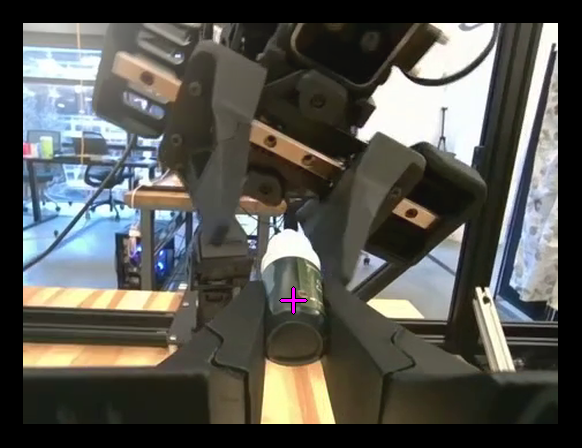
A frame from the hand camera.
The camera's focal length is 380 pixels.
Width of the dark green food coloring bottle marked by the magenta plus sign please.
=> I'd estimate 0.014 m.
